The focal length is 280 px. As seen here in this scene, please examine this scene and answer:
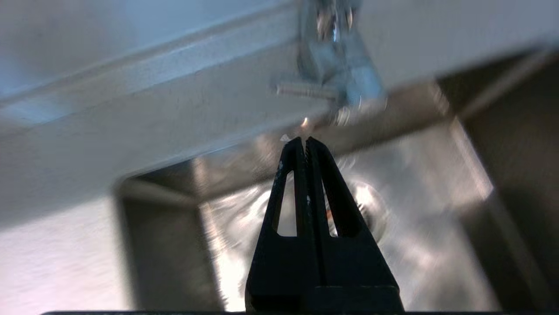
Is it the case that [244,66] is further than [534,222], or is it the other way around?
[534,222]

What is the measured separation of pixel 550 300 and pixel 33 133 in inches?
27.62

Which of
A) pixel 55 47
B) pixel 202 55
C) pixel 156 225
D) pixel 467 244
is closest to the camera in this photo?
pixel 55 47

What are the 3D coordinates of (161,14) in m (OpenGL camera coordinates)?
(-0.100, 0.128, -0.241)

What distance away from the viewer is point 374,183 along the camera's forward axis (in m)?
0.494

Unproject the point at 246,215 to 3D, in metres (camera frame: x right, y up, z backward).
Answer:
(-0.055, -0.091, -0.497)

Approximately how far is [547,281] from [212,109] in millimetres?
516

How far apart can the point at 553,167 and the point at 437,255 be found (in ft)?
0.677

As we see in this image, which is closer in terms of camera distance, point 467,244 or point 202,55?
point 202,55

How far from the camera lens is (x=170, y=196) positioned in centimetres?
38.9

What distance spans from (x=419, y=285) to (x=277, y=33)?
43.5 centimetres

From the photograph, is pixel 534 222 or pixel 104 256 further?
pixel 534 222

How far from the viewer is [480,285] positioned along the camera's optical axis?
0.447 m

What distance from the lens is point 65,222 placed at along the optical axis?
0.276 metres

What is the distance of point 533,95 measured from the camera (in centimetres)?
32.8

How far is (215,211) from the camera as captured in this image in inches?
19.74

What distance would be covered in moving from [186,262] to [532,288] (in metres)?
0.530

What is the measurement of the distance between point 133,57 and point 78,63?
47mm

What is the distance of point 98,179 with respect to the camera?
0.917 ft

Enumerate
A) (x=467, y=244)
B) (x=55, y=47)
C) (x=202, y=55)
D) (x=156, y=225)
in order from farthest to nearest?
(x=467, y=244)
(x=156, y=225)
(x=202, y=55)
(x=55, y=47)

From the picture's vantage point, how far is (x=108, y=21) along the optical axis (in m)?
0.231

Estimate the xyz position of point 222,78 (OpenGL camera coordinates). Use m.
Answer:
(-0.060, 0.090, -0.303)

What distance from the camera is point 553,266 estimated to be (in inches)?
15.03
